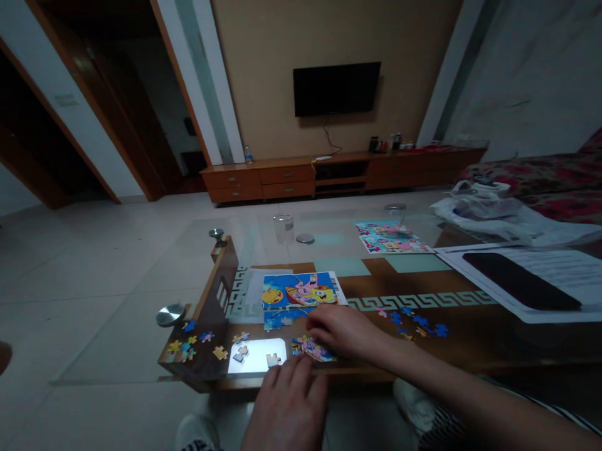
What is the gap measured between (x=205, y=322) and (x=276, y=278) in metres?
0.424

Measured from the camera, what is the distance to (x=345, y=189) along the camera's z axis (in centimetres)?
186.7

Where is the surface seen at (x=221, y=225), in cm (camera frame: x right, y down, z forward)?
(-63.7, 0.2, 149.2)

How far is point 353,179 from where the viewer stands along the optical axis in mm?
1781

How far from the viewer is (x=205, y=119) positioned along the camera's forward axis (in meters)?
1.557

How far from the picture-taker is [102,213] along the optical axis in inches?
66.31

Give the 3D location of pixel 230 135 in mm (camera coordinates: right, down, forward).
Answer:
(-629, -1072, 1670)

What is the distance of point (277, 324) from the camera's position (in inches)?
13.62

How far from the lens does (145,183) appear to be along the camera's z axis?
74.14 inches

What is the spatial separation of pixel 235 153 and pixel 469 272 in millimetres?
1949

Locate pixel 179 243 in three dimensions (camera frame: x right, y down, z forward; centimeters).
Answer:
(-77.6, 15.6, 116.5)

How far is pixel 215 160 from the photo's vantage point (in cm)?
178.2

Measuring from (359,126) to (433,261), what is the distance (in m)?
1.883

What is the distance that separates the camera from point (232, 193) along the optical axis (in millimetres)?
1680

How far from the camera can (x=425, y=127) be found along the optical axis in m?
1.949
